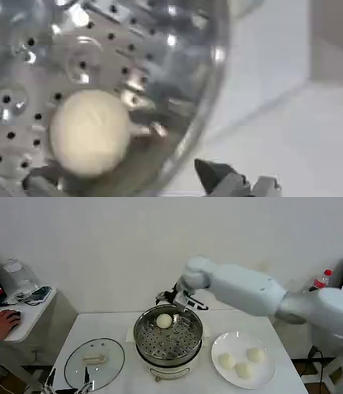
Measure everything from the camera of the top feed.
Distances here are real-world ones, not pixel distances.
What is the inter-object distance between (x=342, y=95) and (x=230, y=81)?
255 mm

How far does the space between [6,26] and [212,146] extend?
0.45 metres

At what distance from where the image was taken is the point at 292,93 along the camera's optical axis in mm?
713

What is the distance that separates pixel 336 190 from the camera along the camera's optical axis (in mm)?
502

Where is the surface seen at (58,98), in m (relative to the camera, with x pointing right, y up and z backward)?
(-0.098, 0.000, -0.275)

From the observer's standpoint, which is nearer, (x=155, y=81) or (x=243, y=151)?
(x=155, y=81)

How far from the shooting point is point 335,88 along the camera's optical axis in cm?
73.2

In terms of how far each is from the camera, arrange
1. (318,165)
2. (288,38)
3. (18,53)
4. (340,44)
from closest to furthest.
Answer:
(18,53)
(318,165)
(288,38)
(340,44)

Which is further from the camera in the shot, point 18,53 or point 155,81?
point 155,81

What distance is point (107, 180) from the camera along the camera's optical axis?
276 millimetres

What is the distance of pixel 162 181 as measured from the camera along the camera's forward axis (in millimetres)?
275

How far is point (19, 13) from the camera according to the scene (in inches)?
9.41

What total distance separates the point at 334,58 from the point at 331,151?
331mm

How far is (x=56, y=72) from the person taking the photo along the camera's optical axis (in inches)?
10.54

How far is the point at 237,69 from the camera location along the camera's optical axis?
60.2 cm

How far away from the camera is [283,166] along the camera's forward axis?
1.826 ft

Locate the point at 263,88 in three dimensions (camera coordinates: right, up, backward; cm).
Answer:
(17.0, 1.8, -65.7)

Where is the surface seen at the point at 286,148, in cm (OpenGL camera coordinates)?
(18.9, -8.3, -59.4)

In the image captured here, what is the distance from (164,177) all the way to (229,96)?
1.168ft

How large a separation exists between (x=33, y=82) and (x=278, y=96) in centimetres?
54.0

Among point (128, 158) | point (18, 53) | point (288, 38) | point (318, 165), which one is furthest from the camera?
point (288, 38)

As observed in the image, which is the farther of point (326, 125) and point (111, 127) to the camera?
point (326, 125)
